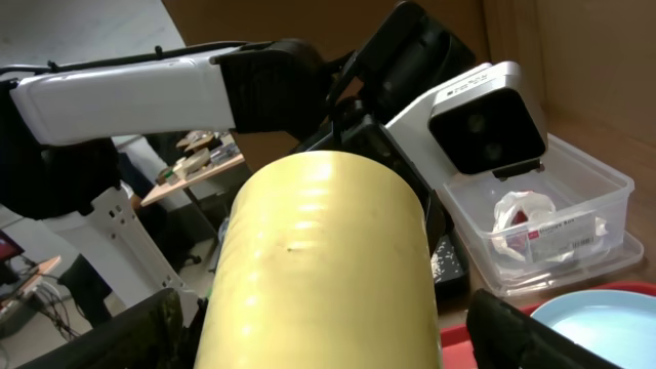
### The wrapper at (x=505, y=214) — depth?
508 mm

### how far apart the wrapper at (x=505, y=214) and the surface at (x=86, y=43)
3125 mm

### Distance from the surface at (x=250, y=117) to the surface at (x=375, y=129)?
113 mm

### Given the surface at (x=480, y=280) and the surface at (x=86, y=43), return the one farther from the camera.
The surface at (x=86, y=43)

### Is distance camera to the surface at (x=303, y=127) smaller than 100 mm?
No

